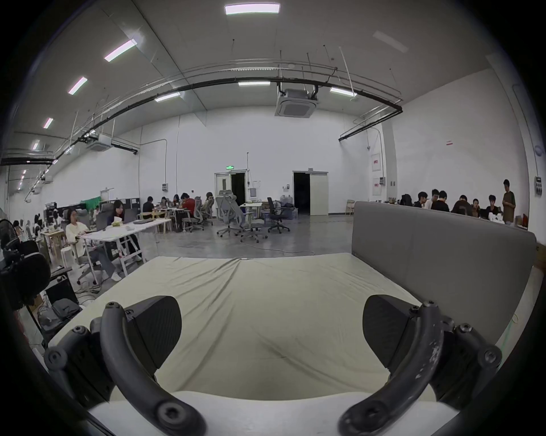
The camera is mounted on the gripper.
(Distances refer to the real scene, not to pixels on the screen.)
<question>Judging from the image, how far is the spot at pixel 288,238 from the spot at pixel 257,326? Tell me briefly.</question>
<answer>About 333 cm, straight-line.</answer>
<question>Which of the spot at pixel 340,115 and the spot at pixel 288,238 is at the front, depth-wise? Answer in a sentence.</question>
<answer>That's the spot at pixel 288,238.</answer>
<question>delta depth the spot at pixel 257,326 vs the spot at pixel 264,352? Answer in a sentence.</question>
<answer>It's 15 cm deeper.</answer>
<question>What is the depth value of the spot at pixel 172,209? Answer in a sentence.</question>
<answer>The camera is 449 cm from the spot at pixel 172,209.</answer>
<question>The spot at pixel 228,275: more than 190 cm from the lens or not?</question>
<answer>no</answer>
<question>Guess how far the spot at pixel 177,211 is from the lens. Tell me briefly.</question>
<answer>Close to 459 cm.</answer>
